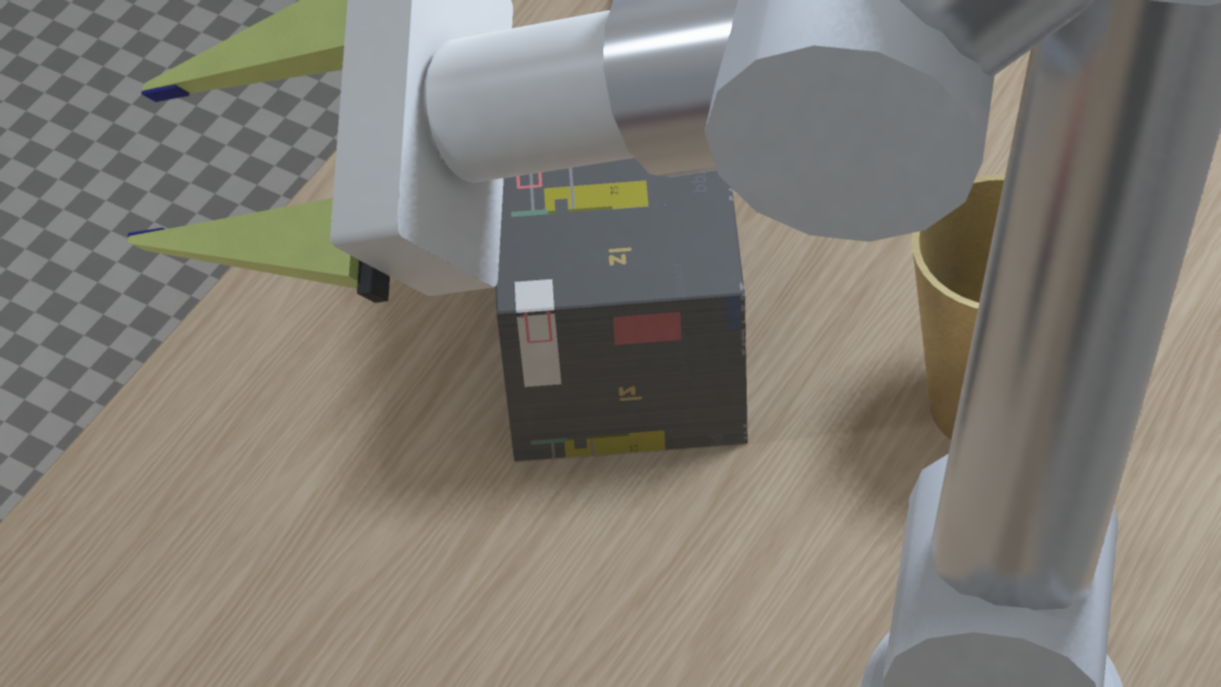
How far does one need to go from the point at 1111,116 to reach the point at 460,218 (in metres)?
0.208

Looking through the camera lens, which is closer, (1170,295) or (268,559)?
(1170,295)

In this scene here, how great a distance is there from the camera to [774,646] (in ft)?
3.867

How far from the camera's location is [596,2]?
56.42 inches

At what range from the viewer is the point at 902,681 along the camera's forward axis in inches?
41.03

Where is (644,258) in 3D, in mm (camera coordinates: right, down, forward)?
(14, -35, 1186)

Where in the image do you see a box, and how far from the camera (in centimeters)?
[620,312], 117.5 centimeters

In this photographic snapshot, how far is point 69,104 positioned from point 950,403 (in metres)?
1.389

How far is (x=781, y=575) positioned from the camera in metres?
1.201

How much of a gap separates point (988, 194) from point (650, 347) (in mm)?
157

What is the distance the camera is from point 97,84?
8.076 ft

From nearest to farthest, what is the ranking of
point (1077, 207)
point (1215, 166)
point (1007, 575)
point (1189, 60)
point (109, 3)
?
point (1189, 60) < point (1077, 207) < point (1007, 575) < point (1215, 166) < point (109, 3)

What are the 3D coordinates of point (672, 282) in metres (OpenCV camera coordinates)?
(0.026, -0.025, 1.177)

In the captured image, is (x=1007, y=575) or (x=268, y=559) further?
(x=268, y=559)

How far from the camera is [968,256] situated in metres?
1.223

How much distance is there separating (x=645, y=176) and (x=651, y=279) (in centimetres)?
5.8

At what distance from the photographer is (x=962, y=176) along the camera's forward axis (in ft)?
2.664

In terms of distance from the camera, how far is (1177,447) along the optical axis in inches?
48.62
